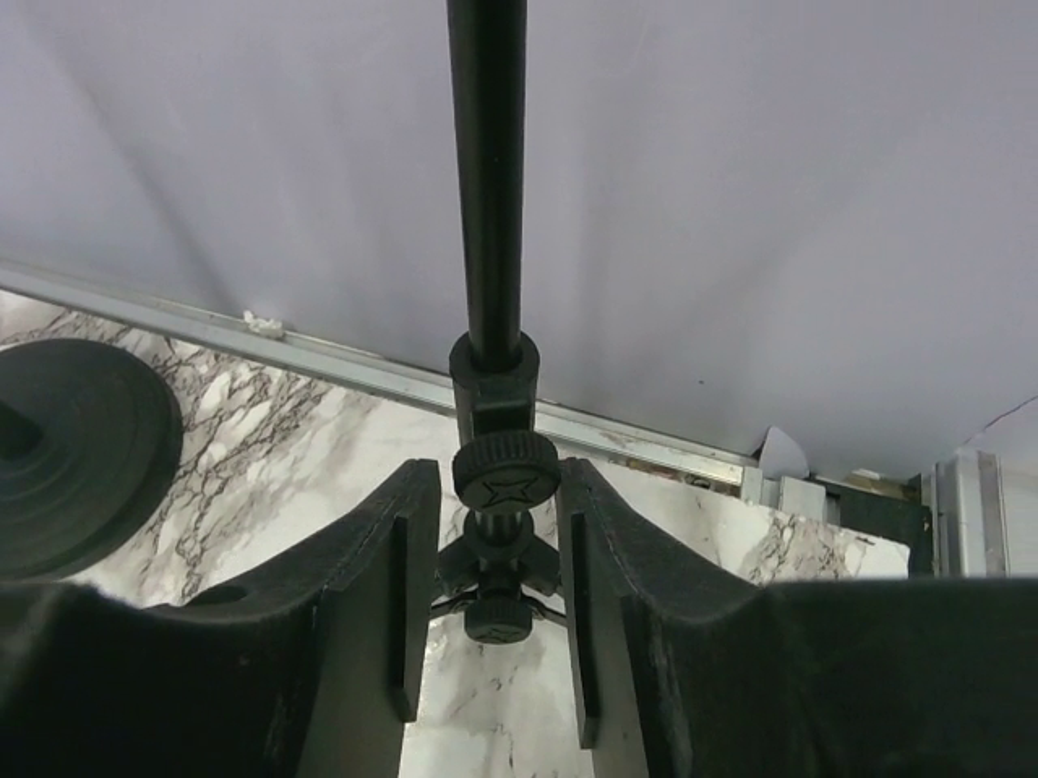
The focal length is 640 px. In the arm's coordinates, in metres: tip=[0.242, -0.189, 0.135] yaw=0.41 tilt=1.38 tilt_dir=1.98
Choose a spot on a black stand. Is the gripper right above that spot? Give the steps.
Black stand: pixel (91, 433)
Spot straight below the gripper: (497, 476)
Gap right in the image ≈ -0.172 m
Gap up in the image ≈ 0.059 m
Image right, in the arm's axes = (cos(yaw), sin(yaw)) = (cos(0.41), sin(0.41)) = (0.917, 0.399)
Image up, in the arm's axes = (-sin(yaw), cos(yaw)) = (-0.399, 0.917)
Move = gap right × image right + gap up × image up = -0.172 × (0.917, 0.399) + 0.059 × (-0.399, 0.917) = (-0.181, -0.015) m
New position = tip + move = (0.242, -0.189) + (-0.181, -0.015) = (0.061, -0.204) m
Length of the move = √((-0.181)² + (-0.015)²) = 0.182 m
Lined up (within 0.02 m)? 0.182 ≥ 0.02, so no
